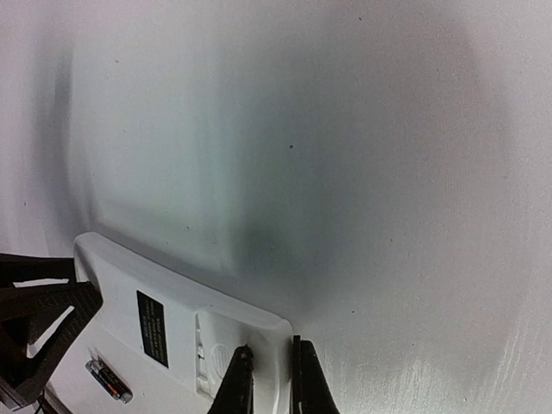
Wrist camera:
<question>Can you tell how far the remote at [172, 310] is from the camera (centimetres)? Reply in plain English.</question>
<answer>In this image, the depth of the remote at [172, 310] is roughly 10.8 centimetres.</answer>
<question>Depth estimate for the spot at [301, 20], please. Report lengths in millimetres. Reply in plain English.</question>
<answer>From the viewpoint of this photo, the spot at [301, 20] is 86 millimetres away.</answer>
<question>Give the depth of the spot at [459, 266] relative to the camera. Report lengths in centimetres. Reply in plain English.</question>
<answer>Looking through the camera, the spot at [459, 266] is about 7.6 centimetres away.</answer>
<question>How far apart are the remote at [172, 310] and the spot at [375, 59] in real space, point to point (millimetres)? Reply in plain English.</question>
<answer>distance from the remote at [172, 310] to the spot at [375, 59] is roughly 115 millimetres</answer>
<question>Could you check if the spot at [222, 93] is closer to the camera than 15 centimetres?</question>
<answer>yes</answer>
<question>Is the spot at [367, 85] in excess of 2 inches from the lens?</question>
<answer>yes</answer>
